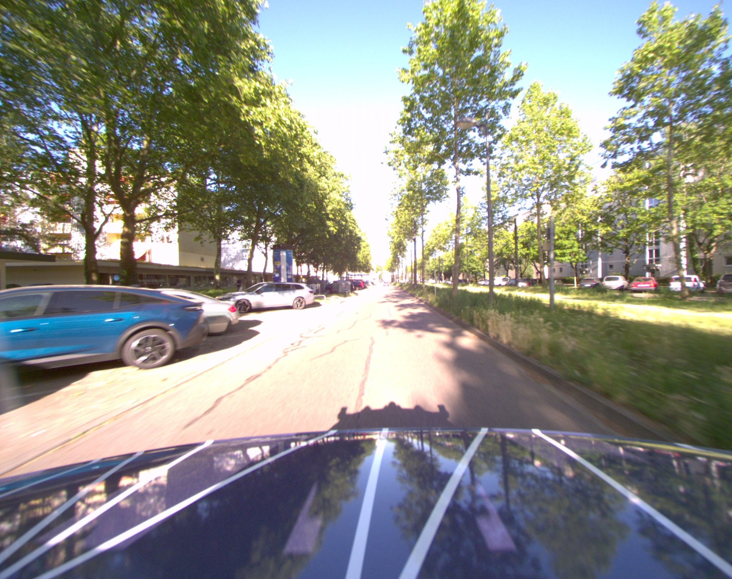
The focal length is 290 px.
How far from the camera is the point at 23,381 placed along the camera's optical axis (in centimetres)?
458

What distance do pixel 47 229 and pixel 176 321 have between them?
2244 inches

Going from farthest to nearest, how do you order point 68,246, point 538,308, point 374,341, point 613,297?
1. point 68,246
2. point 613,297
3. point 538,308
4. point 374,341

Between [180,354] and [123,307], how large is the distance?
122cm

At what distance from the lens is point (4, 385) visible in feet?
14.6

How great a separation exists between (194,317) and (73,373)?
1.80 meters

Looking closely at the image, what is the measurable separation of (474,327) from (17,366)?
8.74 meters

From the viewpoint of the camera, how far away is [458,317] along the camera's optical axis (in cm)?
1005

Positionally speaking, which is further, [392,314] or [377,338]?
[392,314]

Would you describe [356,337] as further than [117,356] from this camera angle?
Yes

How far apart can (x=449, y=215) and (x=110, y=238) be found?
5972 cm

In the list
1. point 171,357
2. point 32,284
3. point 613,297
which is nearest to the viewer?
point 171,357

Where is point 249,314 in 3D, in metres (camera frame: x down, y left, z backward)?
(1.19, 5.52, -14.52)

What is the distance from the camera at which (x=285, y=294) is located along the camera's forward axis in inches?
603

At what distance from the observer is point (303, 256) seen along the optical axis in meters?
69.8

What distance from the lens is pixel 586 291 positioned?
1902cm

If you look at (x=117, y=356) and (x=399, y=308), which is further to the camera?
(x=399, y=308)

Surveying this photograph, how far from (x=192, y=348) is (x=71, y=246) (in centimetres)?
5428

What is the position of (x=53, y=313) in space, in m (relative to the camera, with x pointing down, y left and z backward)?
(0.35, 4.78, -4.88)

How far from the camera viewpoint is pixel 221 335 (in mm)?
8579

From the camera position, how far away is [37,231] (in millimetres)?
37712

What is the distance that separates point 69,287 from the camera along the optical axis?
29222 mm

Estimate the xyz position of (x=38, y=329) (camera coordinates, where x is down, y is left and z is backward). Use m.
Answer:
(0.58, 4.78, -4.69)
